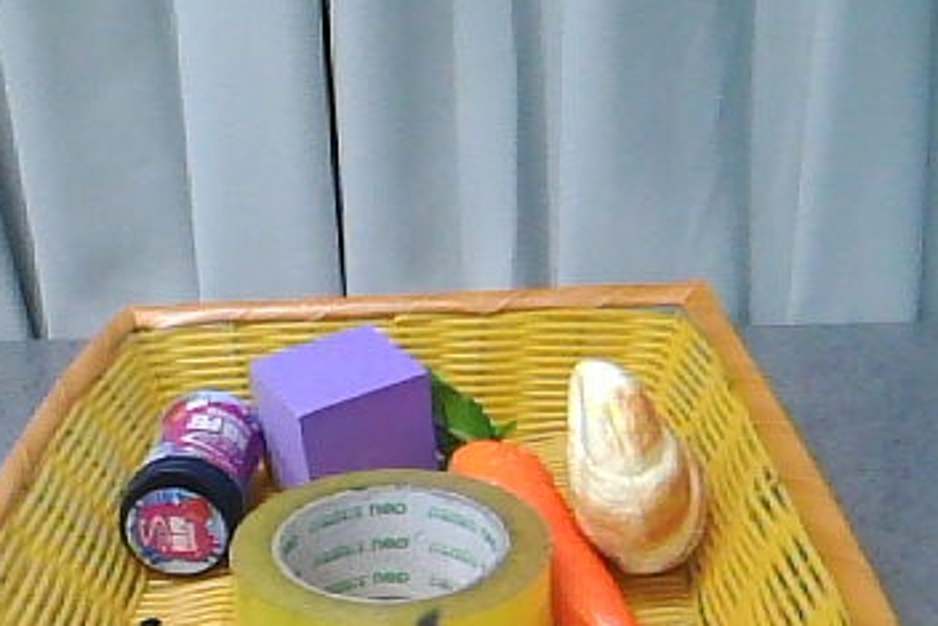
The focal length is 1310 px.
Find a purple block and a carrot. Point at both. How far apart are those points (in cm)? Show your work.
Purple block: at (345, 398), depth ≈ 53.0 cm
Carrot: at (592, 614), depth ≈ 45.4 cm
Offset across the image ≈ 11.6 cm
Depth offset = 53.0 - 45.4 = 7.6 cm
Distance = √(offset across the image² + depth offset²) = √(11.6² + 7.6²) = 13.9 cm
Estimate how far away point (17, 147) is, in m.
0.747
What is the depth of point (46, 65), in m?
0.727
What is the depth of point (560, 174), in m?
0.735
